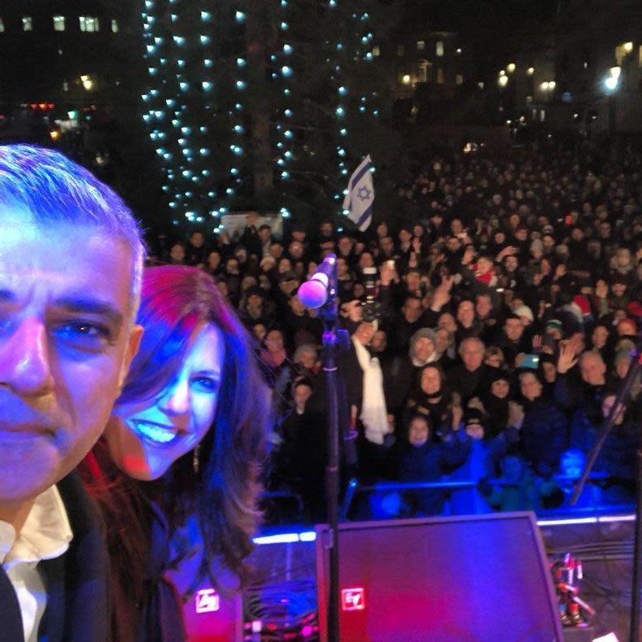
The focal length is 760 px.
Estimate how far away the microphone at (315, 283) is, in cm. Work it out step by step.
Opposite edges: (336, 257), (298, 301)
Physical size across the line of sight ≈ 20.5 cm
Size in pixels = √((336 - 298)² + (301 - 257)²) = 58 px
Depth = focal length · physical size / size in pixels = 760 · 20.5 / 58 = 268.6 cm
